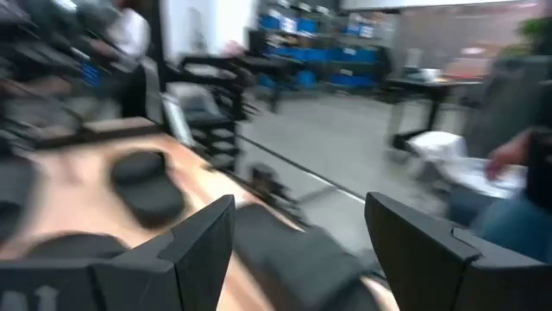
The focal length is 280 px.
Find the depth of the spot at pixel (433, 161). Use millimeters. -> about 1270 mm
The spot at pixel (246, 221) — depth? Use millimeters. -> about 385 mm
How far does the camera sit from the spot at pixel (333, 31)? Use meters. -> about 4.430 m
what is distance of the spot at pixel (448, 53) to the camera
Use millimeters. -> about 3683 mm
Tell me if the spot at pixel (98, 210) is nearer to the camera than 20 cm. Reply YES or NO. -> NO
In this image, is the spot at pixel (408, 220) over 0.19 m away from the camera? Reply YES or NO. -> NO
